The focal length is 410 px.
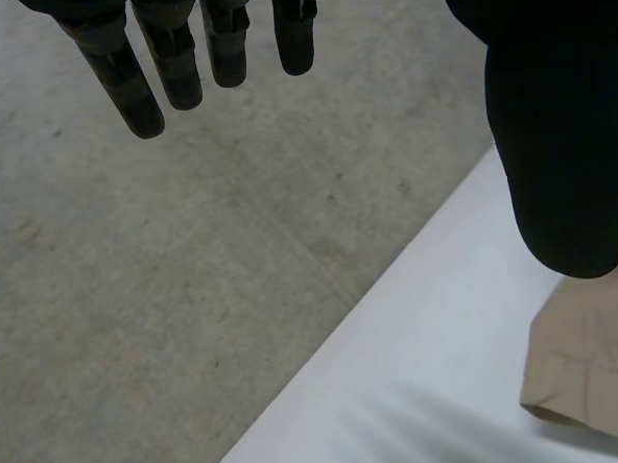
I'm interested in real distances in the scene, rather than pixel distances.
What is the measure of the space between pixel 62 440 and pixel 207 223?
0.343 metres

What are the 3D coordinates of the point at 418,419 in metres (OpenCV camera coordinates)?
(0.095, 0.164, 0.356)

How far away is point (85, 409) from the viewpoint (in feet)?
1.779

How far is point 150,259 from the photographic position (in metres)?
0.585

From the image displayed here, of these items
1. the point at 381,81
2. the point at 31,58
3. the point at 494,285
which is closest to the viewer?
the point at 494,285

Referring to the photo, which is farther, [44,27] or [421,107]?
[421,107]

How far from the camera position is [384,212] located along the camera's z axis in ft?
2.303

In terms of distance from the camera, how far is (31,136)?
55.7 centimetres

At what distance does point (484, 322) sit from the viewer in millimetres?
383

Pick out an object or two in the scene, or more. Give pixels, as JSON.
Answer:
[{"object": "shorts", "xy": [590, 368]}]

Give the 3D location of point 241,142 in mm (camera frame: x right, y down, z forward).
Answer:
(-106, -140, 642)

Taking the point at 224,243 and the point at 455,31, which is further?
the point at 455,31

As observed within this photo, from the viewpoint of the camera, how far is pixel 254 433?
576mm

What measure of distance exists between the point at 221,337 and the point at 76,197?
28.4cm

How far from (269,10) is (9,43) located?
38.3cm

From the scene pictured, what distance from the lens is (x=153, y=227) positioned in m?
0.591

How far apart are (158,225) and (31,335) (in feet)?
0.702

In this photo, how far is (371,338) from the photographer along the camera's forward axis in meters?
0.534
